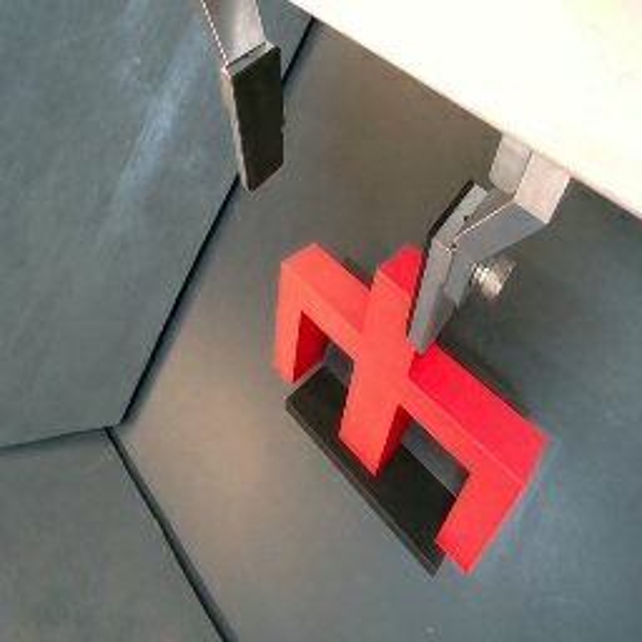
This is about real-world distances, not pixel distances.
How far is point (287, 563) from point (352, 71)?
296mm

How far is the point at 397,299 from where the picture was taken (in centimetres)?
18.8

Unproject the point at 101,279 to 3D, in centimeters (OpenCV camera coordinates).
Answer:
(-18.7, -2.7, 34.3)

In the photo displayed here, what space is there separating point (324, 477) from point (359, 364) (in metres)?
0.097

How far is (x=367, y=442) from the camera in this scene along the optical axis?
23.7cm

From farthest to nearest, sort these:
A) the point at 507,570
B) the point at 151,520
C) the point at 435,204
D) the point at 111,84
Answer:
the point at 151,520
the point at 111,84
the point at 435,204
the point at 507,570

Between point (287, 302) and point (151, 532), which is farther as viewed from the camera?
point (151, 532)

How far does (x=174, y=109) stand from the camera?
32.9cm

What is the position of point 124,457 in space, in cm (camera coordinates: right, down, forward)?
(-18.5, 10.0, 37.8)

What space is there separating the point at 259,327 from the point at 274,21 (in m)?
0.196

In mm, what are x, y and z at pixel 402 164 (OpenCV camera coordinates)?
(66, -88, 293)

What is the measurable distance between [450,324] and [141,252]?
26.2 cm

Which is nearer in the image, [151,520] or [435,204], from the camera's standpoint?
[435,204]

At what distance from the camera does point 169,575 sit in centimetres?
31.9

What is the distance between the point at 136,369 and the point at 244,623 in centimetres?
19.0

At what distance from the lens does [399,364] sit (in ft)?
0.655

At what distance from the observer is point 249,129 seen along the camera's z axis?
0.149 meters

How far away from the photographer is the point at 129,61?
0.316 m

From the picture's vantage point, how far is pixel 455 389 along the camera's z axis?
0.654 feet

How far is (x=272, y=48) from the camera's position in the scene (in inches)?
5.53

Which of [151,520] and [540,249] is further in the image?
[151,520]

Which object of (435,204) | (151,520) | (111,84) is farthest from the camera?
(151,520)

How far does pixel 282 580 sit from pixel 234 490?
0.212ft
